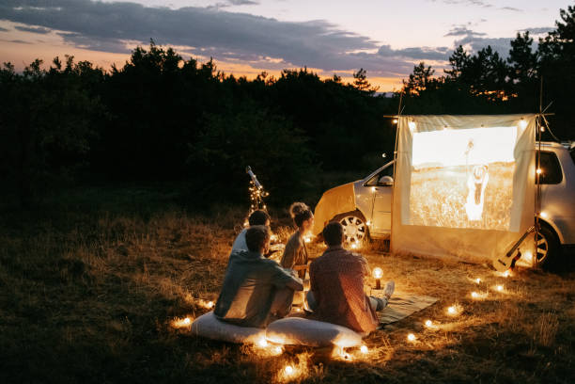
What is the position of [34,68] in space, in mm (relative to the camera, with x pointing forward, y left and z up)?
(11828, 6518, 3180)

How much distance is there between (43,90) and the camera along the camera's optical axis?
11875 millimetres

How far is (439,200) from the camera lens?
790cm

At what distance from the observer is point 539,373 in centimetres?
406

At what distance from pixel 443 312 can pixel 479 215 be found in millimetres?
2599

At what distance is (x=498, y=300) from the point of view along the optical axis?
6.04 metres

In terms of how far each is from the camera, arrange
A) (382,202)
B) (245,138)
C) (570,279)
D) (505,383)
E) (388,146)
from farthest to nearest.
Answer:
(388,146) > (245,138) > (382,202) > (570,279) > (505,383)

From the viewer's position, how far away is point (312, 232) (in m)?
9.61

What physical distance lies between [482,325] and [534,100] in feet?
85.9

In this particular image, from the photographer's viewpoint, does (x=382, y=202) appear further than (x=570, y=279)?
Yes

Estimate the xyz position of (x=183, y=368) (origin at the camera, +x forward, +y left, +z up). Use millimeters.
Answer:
(4133, 934, -1584)

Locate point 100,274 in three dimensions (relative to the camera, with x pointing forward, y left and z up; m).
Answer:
(7.16, 2.92, -1.28)

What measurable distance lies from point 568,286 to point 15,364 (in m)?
6.99

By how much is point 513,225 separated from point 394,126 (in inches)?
944

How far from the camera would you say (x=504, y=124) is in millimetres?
7414

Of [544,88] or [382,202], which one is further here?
[544,88]

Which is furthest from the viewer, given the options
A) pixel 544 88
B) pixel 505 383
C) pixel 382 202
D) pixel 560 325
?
pixel 544 88

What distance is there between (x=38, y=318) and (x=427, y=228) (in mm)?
6067

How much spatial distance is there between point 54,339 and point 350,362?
309 cm

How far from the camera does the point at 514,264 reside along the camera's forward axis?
733 cm

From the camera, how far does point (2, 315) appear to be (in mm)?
5500

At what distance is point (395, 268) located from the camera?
25.2ft

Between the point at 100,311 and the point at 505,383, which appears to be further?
the point at 100,311
